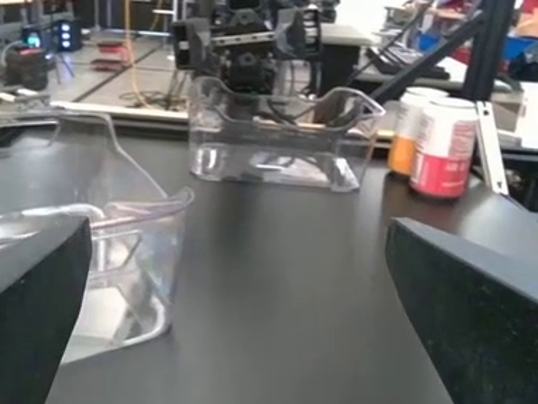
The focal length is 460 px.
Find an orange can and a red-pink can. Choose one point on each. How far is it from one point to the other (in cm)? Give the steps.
Orange can: pixel (420, 96), depth ~ 64.2 cm
Red-pink can: pixel (438, 180), depth ~ 59.7 cm
Gap in the image plane ~ 11.5 cm
Depth gap = 64.2 - 59.7 = 4.5 cm
Total distance = sqrt(gap in the image plane**2 + depth gap**2) = sqrt(11.5**2 + 4.5**2) = 12.3 cm
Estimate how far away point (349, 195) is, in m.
0.608
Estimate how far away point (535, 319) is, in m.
0.065
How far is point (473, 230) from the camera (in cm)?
52.8
